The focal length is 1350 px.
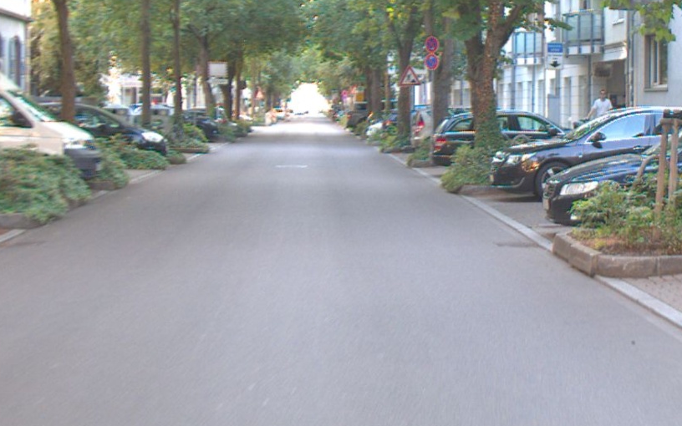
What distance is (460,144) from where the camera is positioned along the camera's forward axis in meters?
31.3

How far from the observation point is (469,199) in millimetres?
23640

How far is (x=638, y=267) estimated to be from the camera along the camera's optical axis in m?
12.6

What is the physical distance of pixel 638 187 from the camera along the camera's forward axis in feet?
49.5

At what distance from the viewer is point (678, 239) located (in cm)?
1298

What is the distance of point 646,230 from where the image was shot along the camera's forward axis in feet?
48.4

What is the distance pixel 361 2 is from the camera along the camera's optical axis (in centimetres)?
5151

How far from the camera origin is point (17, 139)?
79.1 ft

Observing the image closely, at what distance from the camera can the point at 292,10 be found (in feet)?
217

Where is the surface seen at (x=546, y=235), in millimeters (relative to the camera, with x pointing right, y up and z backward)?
(2599, -268, -17057)
